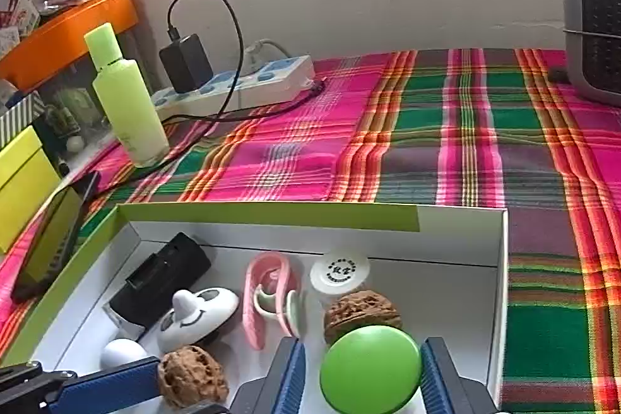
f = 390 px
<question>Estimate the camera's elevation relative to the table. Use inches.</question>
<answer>5.5 inches</answer>
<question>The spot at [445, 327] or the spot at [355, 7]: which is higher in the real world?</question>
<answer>the spot at [355, 7]</answer>
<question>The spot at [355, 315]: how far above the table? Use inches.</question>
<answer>0.9 inches</answer>
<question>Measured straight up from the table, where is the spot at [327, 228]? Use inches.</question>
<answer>0.8 inches</answer>
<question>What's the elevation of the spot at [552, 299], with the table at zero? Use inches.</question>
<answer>0.0 inches</answer>
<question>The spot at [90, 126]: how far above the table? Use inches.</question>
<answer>0.9 inches</answer>
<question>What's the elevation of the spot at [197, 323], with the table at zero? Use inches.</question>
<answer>0.9 inches</answer>
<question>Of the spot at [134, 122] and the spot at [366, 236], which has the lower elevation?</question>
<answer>the spot at [366, 236]</answer>
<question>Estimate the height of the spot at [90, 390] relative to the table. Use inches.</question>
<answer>1.3 inches</answer>
